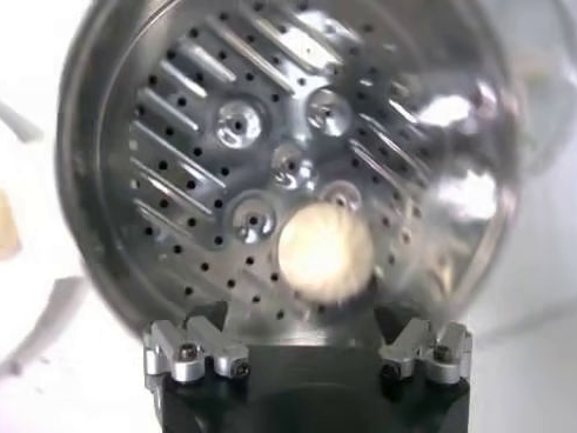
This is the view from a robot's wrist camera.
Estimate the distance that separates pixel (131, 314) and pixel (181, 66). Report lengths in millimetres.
roughly 196 mm
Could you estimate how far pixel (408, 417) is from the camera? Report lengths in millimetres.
Its depth is about 123 mm.
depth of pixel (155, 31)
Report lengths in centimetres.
It's about 28.7 cm away.
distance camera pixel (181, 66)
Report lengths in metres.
Estimated at 0.308 m.
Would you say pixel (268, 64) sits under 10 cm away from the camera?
no
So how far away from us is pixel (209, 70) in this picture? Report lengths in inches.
Depth: 12.4 in.
